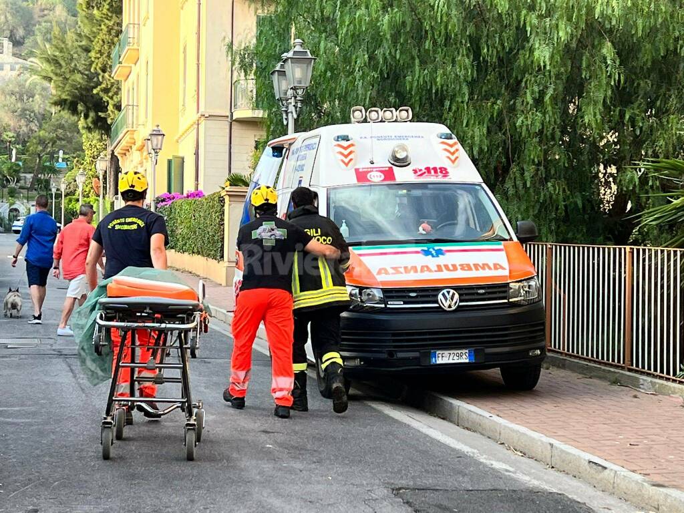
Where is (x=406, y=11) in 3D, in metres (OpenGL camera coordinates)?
(0.86, 3.28, -15.09)

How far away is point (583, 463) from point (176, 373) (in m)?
5.30

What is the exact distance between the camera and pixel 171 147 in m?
44.8

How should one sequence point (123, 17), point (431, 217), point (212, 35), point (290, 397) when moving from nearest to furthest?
point (290, 397) → point (431, 217) → point (212, 35) → point (123, 17)

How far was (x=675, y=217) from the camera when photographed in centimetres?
1130

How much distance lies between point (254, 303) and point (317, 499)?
9.57ft

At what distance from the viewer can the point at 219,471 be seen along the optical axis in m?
7.09

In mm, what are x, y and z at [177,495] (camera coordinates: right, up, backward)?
(-936, -1357, -6402)

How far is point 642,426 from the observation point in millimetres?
8836

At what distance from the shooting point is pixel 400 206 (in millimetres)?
11219

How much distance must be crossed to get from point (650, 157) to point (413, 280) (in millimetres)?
5953

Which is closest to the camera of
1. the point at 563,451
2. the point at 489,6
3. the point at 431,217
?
the point at 563,451

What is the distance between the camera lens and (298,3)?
17.9 meters

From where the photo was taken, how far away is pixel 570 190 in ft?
50.2

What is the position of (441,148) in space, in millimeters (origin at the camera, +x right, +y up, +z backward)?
(1033, 1123, -11727)

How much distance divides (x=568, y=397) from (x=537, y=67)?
18.2 feet

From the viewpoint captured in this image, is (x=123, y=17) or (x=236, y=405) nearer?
(x=236, y=405)

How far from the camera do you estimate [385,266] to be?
33.2ft

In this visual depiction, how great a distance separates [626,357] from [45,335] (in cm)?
812

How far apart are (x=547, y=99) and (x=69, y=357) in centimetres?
668

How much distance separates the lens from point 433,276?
32.9ft

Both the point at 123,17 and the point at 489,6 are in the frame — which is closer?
the point at 489,6
